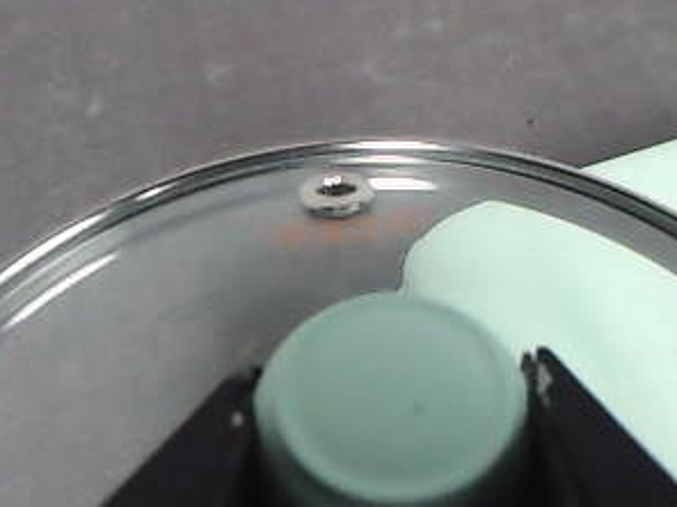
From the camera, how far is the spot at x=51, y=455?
0.163 meters
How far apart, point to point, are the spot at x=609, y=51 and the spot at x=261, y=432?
0.464 meters
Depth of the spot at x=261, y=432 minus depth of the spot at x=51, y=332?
-0.064 meters
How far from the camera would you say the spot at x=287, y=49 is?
0.548 meters
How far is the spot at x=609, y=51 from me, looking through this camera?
0.527 meters
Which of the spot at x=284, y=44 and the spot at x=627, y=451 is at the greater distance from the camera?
the spot at x=284, y=44
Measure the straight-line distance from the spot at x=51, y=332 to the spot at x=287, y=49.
0.399 meters
